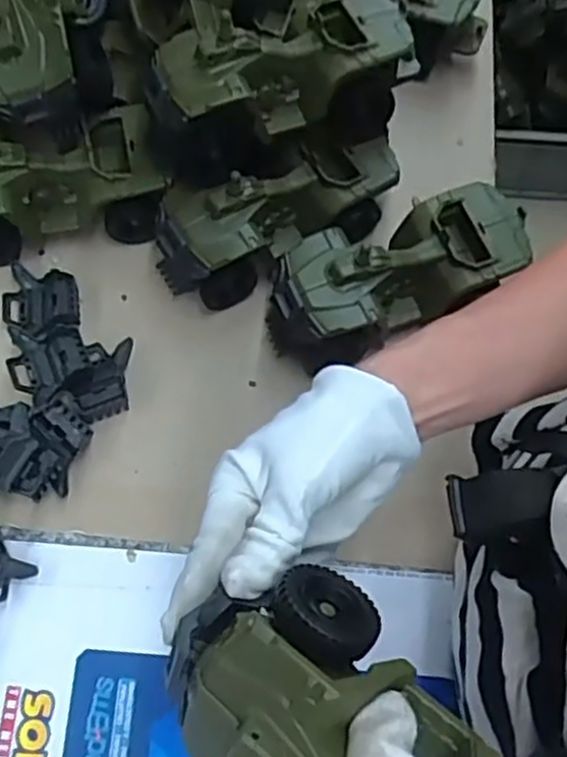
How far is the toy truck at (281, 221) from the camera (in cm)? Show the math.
Edge pixels: (158, 263), (399, 175)
Actual size: about 19.5 cm
Size in pixels = sqrt((399 - 158)^2 + (263 - 175)^2) = 257 px
Focal length: about 750 px
Depth = focal length * actual size / size in pixels = 750 * 19.5 / 257 = 56.9 cm
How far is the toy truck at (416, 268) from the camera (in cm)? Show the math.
Edge pixels: (270, 340), (519, 208)
Actual size: about 20.9 cm
Size in pixels = sqrt((519 - 270)^2 + (340 - 208)^2) = 282 px
Depth = focal length * actual size / size in pixels = 750 * 20.9 / 282 = 55.6 cm
